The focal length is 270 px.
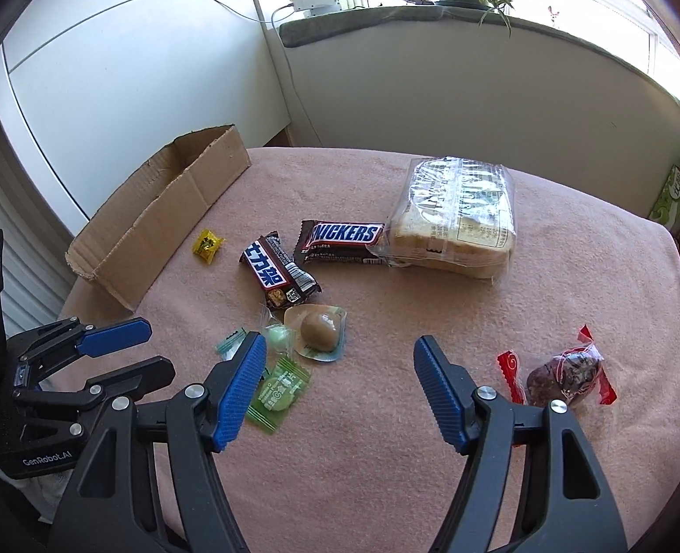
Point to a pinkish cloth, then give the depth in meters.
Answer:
[379,452], 0.123 meters

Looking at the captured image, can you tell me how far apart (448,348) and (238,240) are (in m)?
0.204

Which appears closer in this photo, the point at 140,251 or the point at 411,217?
the point at 411,217

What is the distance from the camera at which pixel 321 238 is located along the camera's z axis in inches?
7.79

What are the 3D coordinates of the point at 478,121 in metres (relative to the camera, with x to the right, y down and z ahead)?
(0.331, -0.365, 0.502)

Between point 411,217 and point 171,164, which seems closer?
point 411,217

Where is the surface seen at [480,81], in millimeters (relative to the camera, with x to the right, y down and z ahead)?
(314, -429, 425)

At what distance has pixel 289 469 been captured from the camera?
0.124 m

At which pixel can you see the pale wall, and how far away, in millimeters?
(467, 88), 451 millimeters

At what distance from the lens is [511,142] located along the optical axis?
50.1 centimetres

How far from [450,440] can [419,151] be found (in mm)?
706

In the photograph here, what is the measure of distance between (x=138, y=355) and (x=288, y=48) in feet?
2.484

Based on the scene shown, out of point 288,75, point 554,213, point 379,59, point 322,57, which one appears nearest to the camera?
point 554,213

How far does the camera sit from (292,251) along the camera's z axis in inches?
8.80

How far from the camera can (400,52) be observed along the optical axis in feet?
1.458

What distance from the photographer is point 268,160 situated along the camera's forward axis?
32.5 centimetres

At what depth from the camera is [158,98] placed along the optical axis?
1.140ft

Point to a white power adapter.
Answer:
[314,0]

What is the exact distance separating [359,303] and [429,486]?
0.415ft

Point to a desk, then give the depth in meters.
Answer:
(379, 431), 0.131 meters

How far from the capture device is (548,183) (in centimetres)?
21.4
